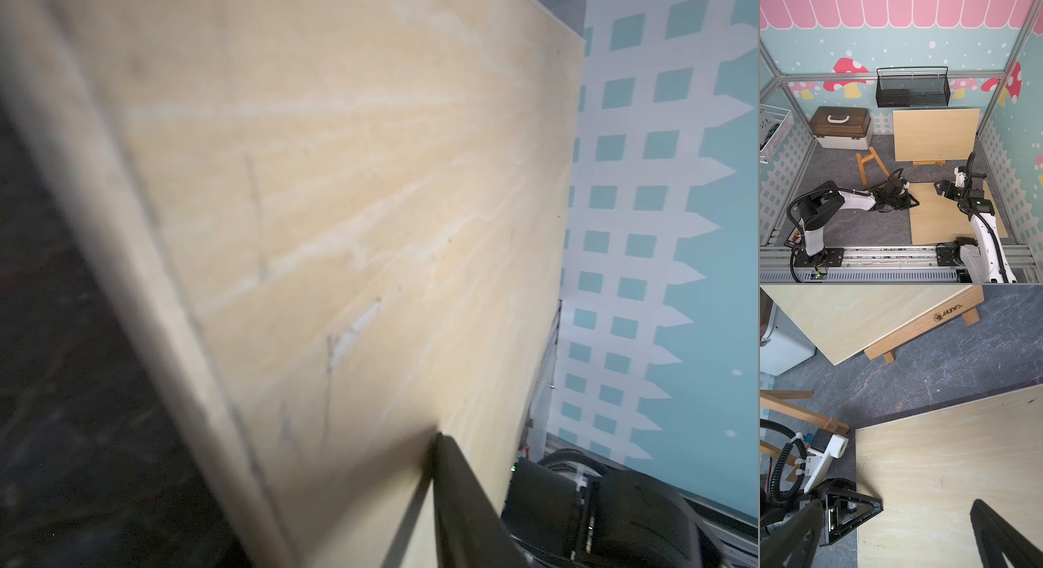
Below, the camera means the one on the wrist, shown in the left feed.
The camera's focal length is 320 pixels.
**Question:** Based on the wrist camera, what up or down move of the end effector aligns it with the pale plywood board at (x=352, y=197)? I need it in inches. Positive means down.
**Answer:** -3.0

**Question:** side-to-side offset of the pale plywood board at (x=352, y=197) from fingertips
I need it in inches. Use signs: + is right.
**Answer:** -0.1

